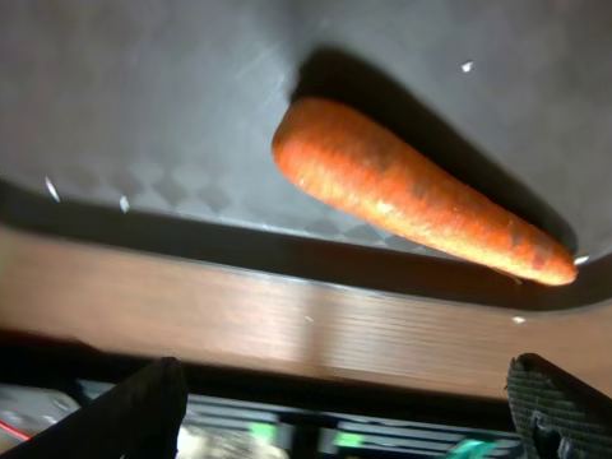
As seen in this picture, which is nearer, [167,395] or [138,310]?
[167,395]

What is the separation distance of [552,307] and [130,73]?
0.623 feet

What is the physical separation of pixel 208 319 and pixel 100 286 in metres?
0.058

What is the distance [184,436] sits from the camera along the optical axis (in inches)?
12.64

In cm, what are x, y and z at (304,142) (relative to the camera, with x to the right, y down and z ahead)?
(0.0, -2.5, 11.9)

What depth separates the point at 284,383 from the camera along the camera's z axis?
285 millimetres

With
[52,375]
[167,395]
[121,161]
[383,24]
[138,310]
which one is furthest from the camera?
[52,375]

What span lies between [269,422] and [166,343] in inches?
3.58

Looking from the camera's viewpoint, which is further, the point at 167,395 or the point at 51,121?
the point at 51,121

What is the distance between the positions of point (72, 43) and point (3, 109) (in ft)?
0.139

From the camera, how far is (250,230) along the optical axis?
0.181 meters

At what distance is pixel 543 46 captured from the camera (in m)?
0.113

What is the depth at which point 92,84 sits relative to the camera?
0.469 feet

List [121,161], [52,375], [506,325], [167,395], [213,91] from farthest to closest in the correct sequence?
[52,375] > [506,325] > [121,161] > [213,91] > [167,395]

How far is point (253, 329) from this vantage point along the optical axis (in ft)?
0.798

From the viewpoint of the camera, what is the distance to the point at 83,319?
253 mm

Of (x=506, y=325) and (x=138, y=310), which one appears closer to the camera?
(x=506, y=325)

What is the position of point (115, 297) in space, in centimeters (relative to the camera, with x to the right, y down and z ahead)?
(-10.2, 3.7, 23.4)

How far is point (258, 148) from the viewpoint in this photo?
0.498 ft

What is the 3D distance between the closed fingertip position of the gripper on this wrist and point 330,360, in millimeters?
173

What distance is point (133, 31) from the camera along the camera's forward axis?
12.8cm

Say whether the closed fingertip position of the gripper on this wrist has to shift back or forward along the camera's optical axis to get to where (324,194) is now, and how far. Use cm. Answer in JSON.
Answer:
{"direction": "forward", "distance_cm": 3.1}

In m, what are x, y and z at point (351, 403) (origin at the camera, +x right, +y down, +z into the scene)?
(0.031, 0.118, 0.279)

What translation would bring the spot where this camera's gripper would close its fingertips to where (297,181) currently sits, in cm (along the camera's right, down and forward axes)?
(-1.1, -4.8, 3.2)

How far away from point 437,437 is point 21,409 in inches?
10.77

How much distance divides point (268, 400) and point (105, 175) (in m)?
0.179

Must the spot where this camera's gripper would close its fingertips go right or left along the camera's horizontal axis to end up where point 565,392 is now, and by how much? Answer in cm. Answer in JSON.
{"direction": "right", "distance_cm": 3.8}
